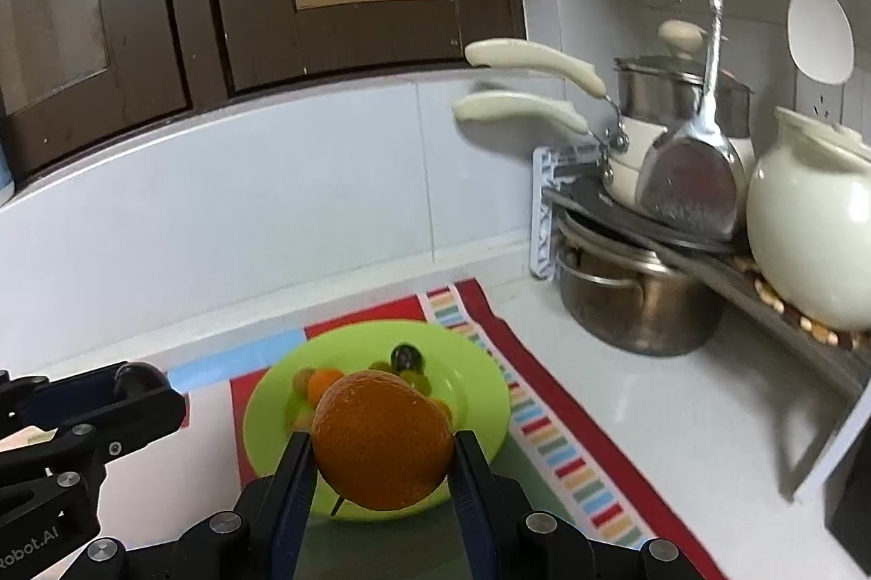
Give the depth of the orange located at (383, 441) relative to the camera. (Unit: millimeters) I'd estimate 99 millimeters.
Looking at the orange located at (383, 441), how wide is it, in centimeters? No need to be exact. About 4 centimeters.
